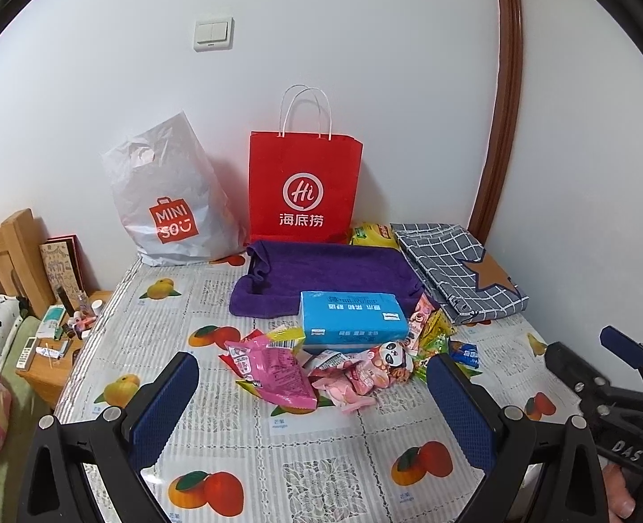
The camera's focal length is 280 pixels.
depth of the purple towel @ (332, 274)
About 22.7 in
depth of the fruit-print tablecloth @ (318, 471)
About 9.1 in
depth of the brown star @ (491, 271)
About 23.5 in
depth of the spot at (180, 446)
About 8.9 in
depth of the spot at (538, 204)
About 22.1 in
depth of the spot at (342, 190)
About 22.6 in
